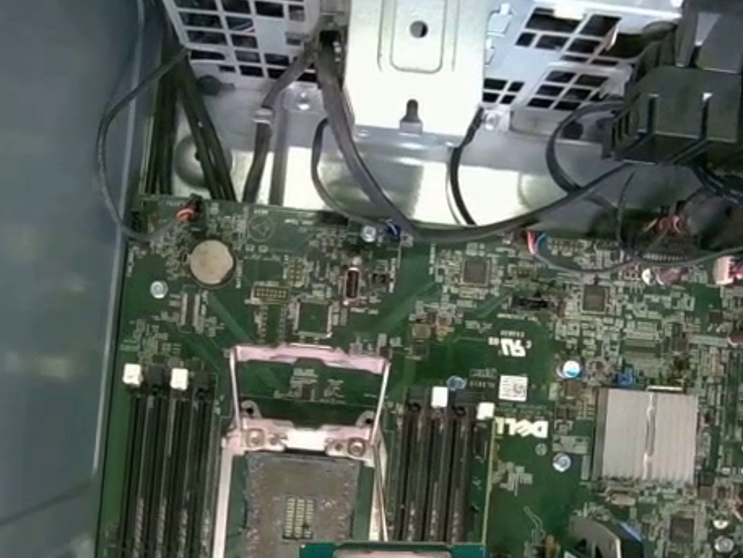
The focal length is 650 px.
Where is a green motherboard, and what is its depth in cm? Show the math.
Pixel: (516, 358)
Edges: (107, 440), (735, 498)
Size in the image = √((735 - 107)² + (498 - 440)²) = 631 px
Actual size ≈ 29.8 cm
Depth = focal length · actual size / size in the image = 650 · 29.8 / 631 = 30.7 cm
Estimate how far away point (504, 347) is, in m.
0.305
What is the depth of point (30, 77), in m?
0.198
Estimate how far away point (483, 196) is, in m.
0.319
